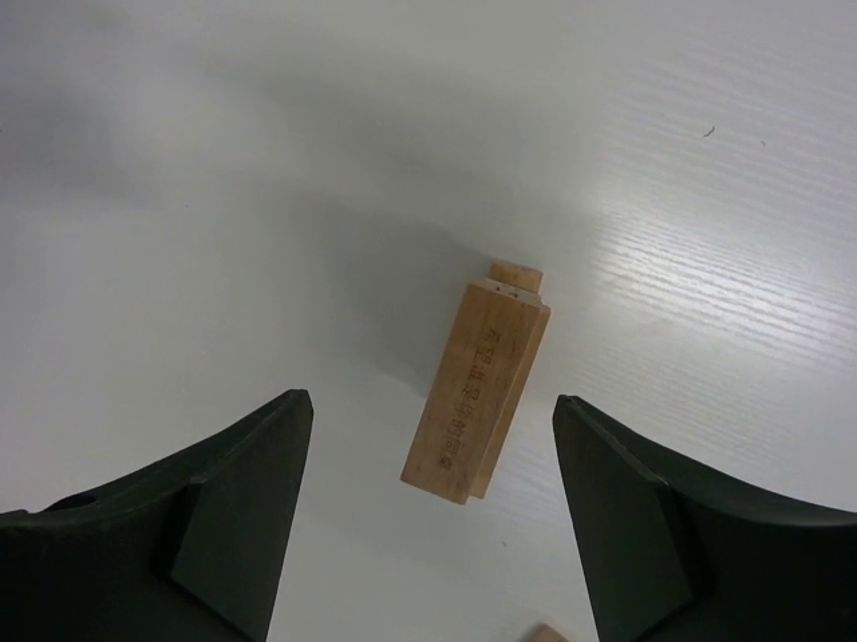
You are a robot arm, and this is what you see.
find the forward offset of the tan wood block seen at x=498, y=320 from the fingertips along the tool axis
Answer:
It's 1.1 inches.
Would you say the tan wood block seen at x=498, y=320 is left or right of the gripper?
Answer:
I'd say right.
